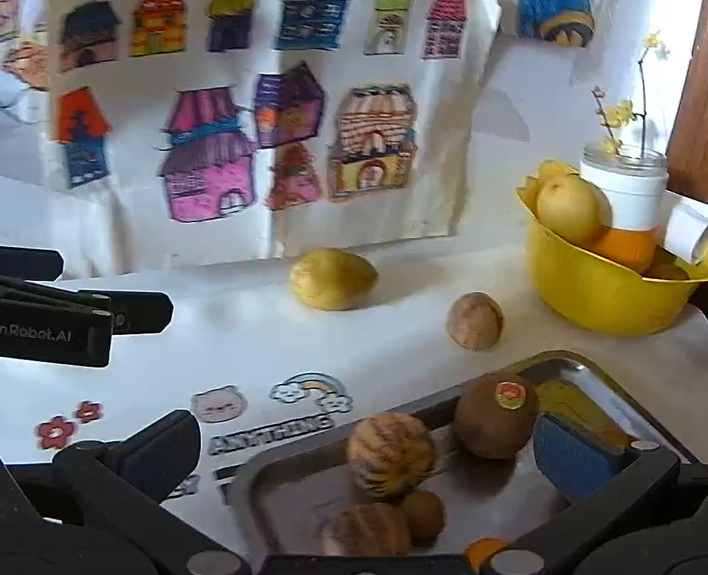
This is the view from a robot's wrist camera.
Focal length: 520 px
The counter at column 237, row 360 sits 398 millimeters from the camera.
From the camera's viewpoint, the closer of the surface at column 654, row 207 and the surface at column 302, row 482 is the surface at column 302, row 482.
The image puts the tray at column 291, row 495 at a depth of 306 millimeters.
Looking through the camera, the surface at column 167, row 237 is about 410 millimeters away.
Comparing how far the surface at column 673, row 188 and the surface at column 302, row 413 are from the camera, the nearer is the surface at column 302, row 413.
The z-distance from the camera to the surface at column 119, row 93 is 334 millimeters.
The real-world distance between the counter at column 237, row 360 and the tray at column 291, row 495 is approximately 129 millimeters.
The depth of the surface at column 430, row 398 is 362 millimeters.
